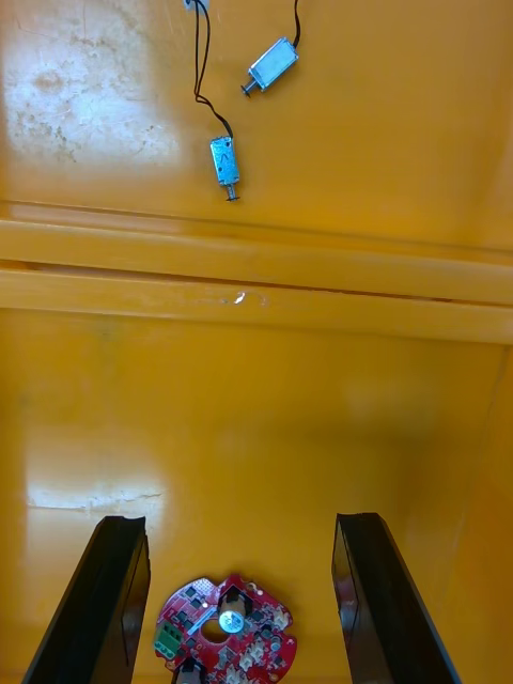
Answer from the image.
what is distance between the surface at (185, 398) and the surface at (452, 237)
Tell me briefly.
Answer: About 16.7 centimetres.
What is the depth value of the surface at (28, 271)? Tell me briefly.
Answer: It's about 15.5 centimetres away.
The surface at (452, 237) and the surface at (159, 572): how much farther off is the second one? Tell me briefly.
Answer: Approximately 4.7 centimetres.
